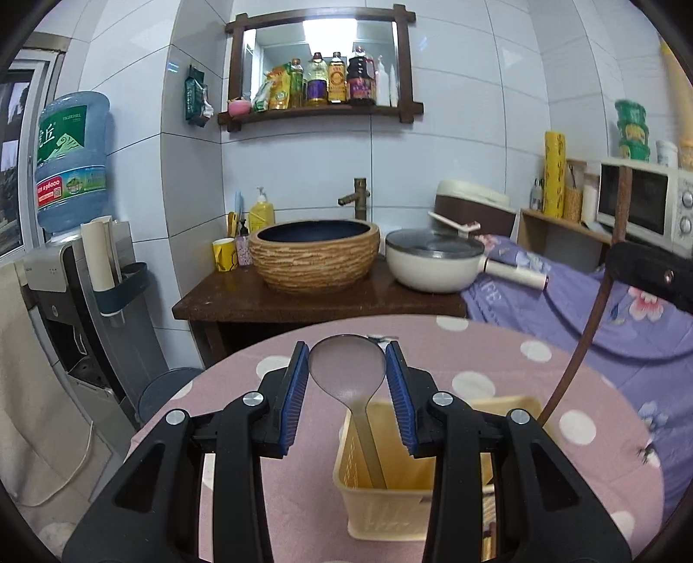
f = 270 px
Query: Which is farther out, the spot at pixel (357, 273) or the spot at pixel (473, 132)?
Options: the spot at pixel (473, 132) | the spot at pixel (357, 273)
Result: the spot at pixel (473, 132)
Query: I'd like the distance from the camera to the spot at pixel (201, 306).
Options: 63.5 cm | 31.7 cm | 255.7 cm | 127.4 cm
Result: 63.5 cm
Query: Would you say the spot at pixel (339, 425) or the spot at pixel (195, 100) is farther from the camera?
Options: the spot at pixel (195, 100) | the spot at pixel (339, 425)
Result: the spot at pixel (195, 100)
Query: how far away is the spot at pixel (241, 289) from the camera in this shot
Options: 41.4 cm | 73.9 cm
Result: 73.9 cm
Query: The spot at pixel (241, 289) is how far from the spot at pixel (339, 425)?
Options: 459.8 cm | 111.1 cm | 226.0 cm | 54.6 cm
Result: 54.6 cm
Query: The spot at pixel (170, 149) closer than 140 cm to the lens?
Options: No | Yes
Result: Yes
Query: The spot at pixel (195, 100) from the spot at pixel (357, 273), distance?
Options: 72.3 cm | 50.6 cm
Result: 72.3 cm
